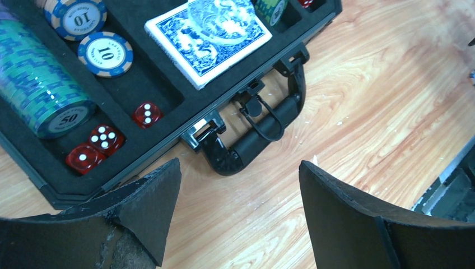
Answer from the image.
[request] how far till the fingertips are even with the handle at (x=228, y=161)
[reply] 0.04m
[request] From the wrist camera view, how far is the case at (x=154, y=82) from the fingertips?
[reply] 0.11m
[request] In this picture, the handle at (x=228, y=161) is left of the gripper or right?
[reply] left
